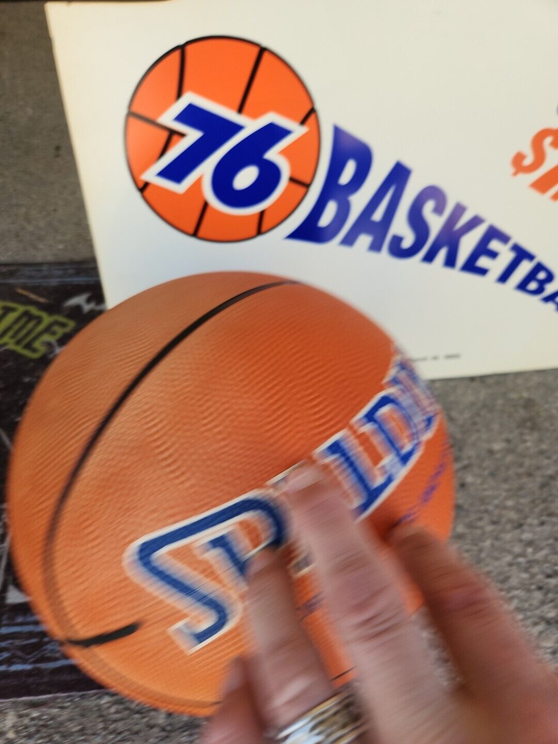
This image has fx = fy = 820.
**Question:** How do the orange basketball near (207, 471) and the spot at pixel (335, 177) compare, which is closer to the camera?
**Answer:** The orange basketball near (207, 471) is closer to the camera.

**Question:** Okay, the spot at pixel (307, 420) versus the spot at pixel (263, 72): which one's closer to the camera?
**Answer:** I'd say the spot at pixel (307, 420).

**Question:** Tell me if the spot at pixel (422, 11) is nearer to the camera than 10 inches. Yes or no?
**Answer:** No

